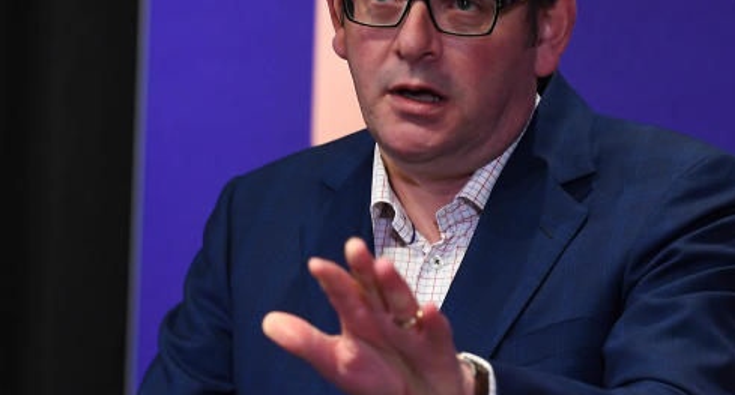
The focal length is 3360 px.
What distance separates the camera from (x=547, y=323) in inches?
166

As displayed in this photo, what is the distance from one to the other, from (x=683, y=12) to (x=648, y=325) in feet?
7.88

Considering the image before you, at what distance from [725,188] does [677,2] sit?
6.74 ft

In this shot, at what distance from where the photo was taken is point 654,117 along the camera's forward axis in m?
6.33

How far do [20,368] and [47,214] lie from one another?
1.40ft

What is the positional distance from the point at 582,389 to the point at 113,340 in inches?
178

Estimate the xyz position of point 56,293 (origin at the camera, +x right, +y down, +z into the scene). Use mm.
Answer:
(-726, 224, 7830)

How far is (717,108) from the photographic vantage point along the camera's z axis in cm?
622

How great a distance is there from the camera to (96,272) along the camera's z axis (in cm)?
787

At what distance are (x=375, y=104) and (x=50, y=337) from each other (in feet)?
11.3

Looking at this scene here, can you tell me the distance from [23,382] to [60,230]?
1.45 feet

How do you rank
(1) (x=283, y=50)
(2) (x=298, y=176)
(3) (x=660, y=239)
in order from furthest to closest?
(1) (x=283, y=50), (2) (x=298, y=176), (3) (x=660, y=239)

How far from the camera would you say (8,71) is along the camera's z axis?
8029 mm

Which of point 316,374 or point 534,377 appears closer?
point 534,377

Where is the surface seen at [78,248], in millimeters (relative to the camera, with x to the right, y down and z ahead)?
(-675, 120, 7850)

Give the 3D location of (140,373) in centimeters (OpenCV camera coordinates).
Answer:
(-49, 38, 731)

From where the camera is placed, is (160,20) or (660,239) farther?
(160,20)

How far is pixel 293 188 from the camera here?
4.96 meters

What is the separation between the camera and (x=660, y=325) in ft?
12.9

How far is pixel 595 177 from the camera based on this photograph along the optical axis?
4493mm

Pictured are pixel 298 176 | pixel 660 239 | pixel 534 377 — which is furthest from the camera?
pixel 298 176

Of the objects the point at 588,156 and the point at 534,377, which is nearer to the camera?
the point at 534,377

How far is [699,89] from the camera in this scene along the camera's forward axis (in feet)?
20.5
